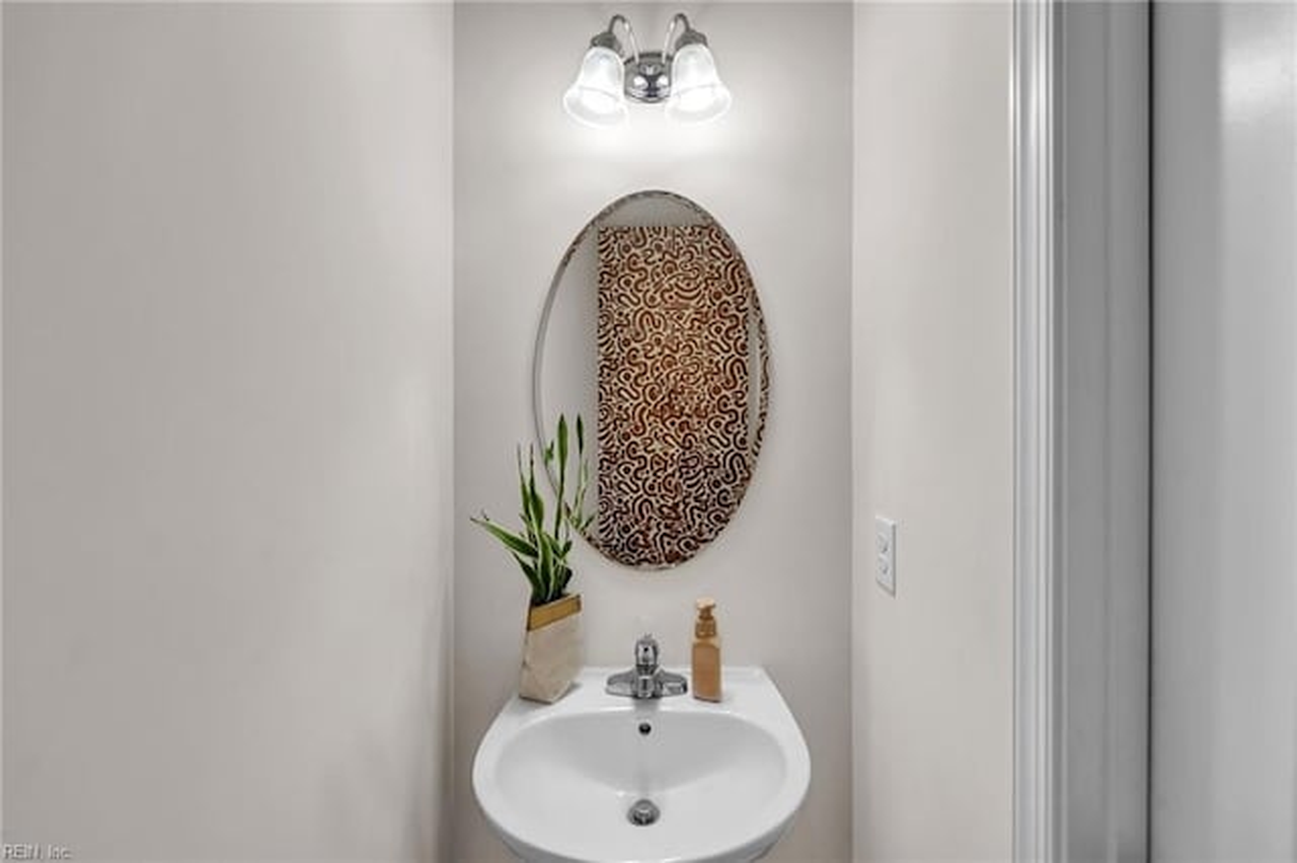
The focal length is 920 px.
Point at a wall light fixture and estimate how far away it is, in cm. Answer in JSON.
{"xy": [647, 77], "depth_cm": 155.3}
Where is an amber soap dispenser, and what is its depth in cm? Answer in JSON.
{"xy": [706, 653], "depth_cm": 148.9}
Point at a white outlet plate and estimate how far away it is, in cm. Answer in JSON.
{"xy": [884, 554], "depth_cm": 140.0}
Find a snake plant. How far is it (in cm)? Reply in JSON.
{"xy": [542, 531], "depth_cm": 150.4}
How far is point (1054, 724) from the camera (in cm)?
92.6
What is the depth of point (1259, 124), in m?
0.816
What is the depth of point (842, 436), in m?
1.609
